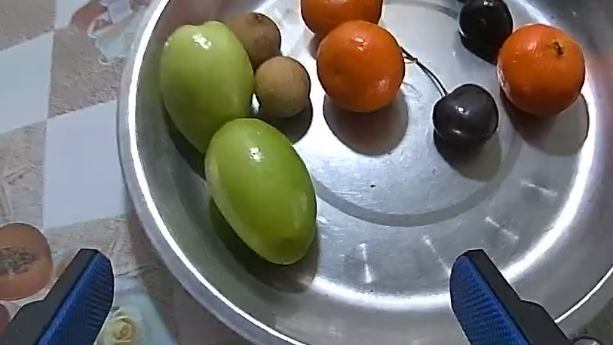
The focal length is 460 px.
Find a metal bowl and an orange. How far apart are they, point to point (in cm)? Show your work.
Metal bowl: pixel (563, 197), depth ~ 16.7 cm
Orange: pixel (362, 64), depth ~ 17.4 cm
Gap across the image ~ 10.3 cm
Depth gap = 17.4 - 16.7 = 0.7 cm
Total distance = sqrt(gap across the image**2 + depth gap**2) = sqrt(10.3**2 + 0.7**2) = 10.3 cm
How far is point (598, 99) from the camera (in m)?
0.177
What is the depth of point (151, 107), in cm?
18.9
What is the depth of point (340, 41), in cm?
17.8
